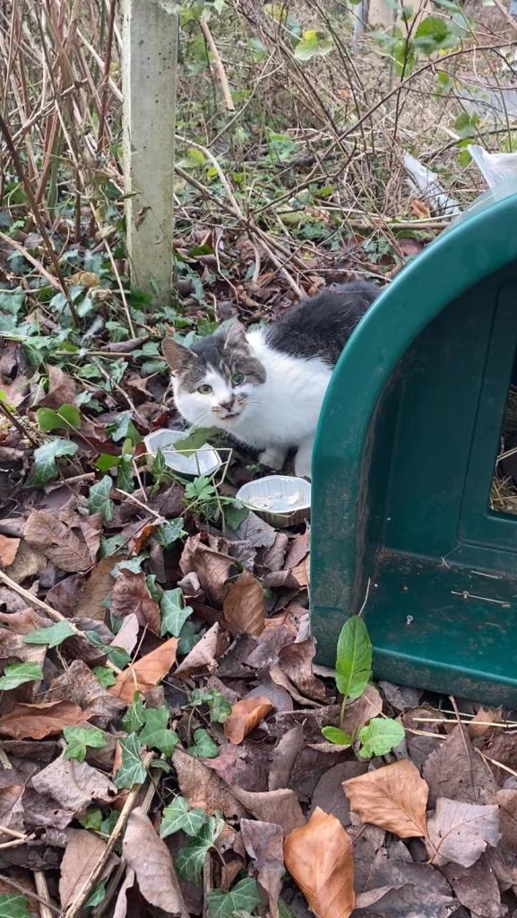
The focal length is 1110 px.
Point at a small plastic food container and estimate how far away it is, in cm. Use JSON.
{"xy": [183, 460], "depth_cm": 152.2}
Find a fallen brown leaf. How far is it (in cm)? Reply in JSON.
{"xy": [73, 784], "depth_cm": 113.0}
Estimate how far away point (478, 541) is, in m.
1.313
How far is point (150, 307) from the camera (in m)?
1.878
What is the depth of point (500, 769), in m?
1.176
